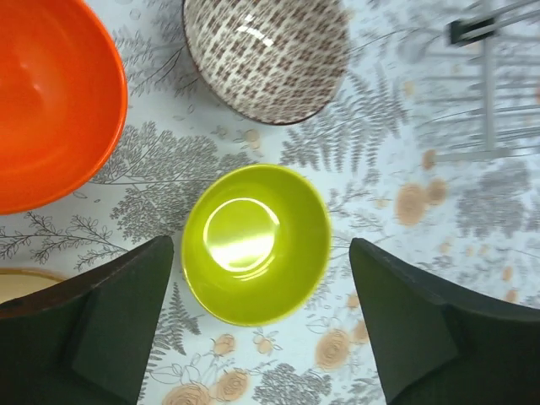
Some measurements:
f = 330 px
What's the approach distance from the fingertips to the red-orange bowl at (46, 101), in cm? 6.8 centimetres
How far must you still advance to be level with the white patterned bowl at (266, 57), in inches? 6.8 inches
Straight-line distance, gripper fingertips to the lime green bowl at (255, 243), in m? 0.129 metres
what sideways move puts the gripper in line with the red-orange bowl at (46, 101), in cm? 11.2 centimetres to the left
